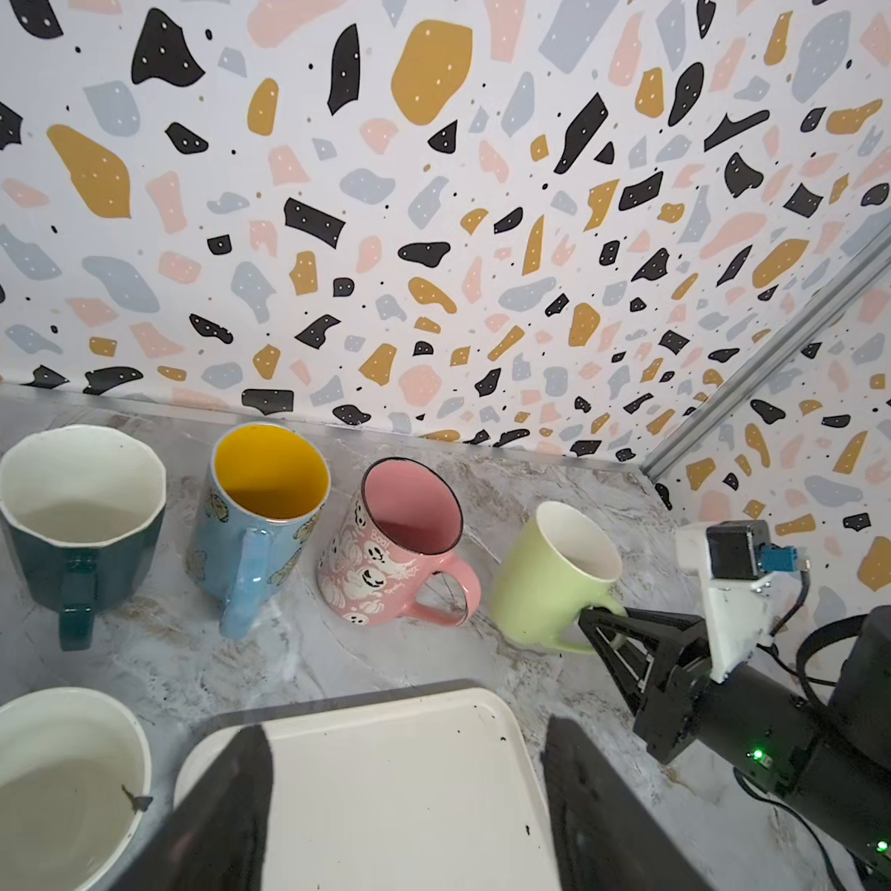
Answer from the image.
If the blue mug at (268,474) and the white mug at (60,731) were packed in a box in reverse order from how the photo shows them, which side would the blue mug at (268,474) be on, right or left? left
If the teal mug at (80,487) were pushed sideways toward the image's middle, would it go right or left? right
After a horizontal flip of this photo, the blue mug at (268,474) would be on which side of the gripper: left or right? right
Tapping the white mug at (60,731) on its left edge sends it which way, toward the centre or away from the centre of the image? toward the centre
Would the blue mug at (268,474) need a longer hook than the white mug at (60,731) to pull it in to the camera? yes
An arm moving in from the image's left side grabs the first object it reaches horizontally. Which is it, the teal mug at (80,487) or the pink mug at (377,549)? the teal mug
